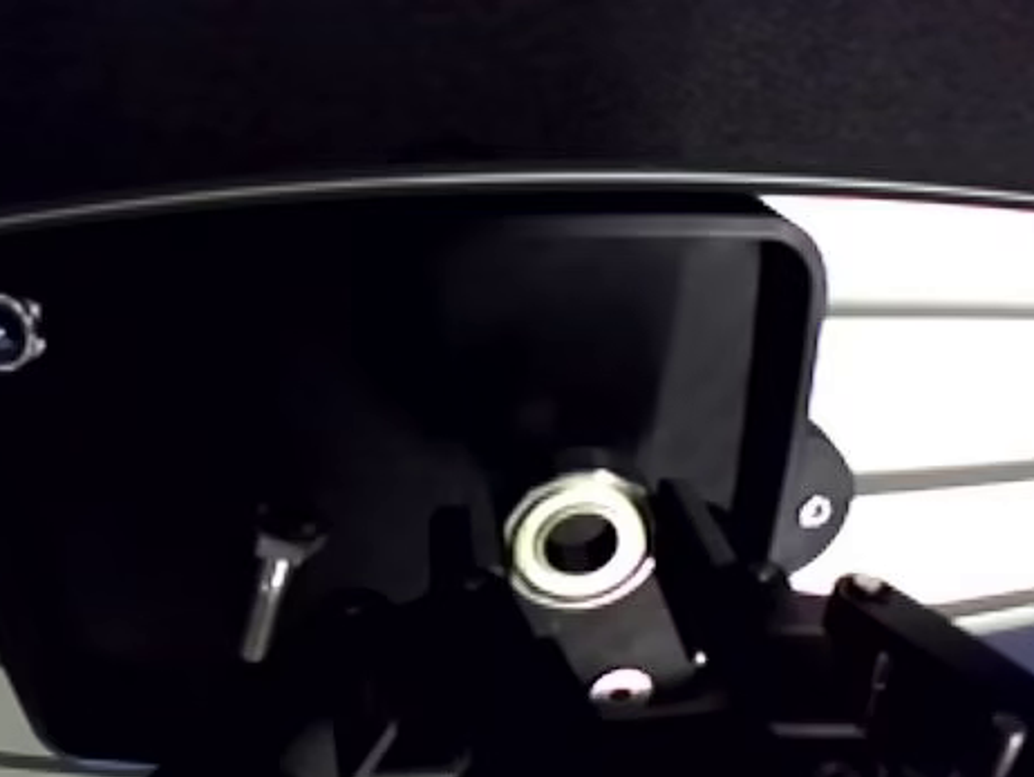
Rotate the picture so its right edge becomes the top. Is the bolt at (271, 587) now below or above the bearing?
below

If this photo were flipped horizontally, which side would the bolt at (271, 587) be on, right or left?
right

